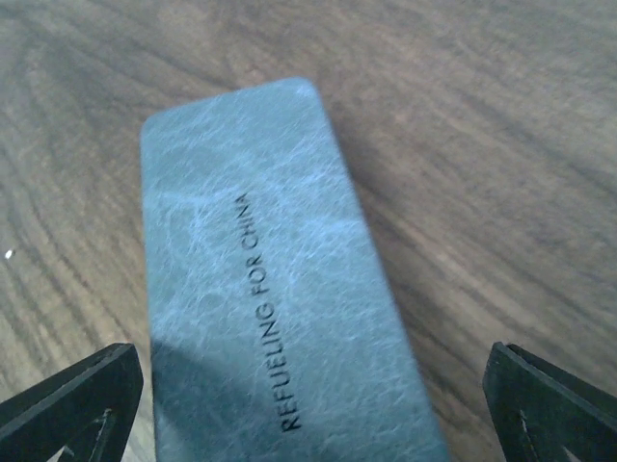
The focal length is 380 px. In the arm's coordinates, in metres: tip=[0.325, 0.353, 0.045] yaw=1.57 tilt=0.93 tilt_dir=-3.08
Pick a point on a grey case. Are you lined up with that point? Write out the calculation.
Grey case: pixel (283, 361)
Going straight down, the gripper lands at: (312, 366)
Gap right in the image ≈ -0.007 m
Gap up in the image ≈ 0.001 m
Image right, in the arm's axes = (cos(yaw), sin(yaw)) = (cos(1.57), sin(1.57)) = (0.001, 1.000)
Image up, in the arm's axes = (-sin(yaw), cos(yaw)) = (-1.000, 0.001)
Move = gap right * image right + gap up * image up = -0.007 * (0.001, 1.000) + 0.001 * (-1.000, 0.001) = (-0.001, -0.007) m
Goal = tip + move = (0.325, 0.353) + (-0.001, -0.007) = (0.324, 0.346) m
Distance to move = sqrt((-0.001)^2 + (-0.007)^2) = 0.007 m
Lined up (within 0.02 m)? 0.007 < 0.02, so yes
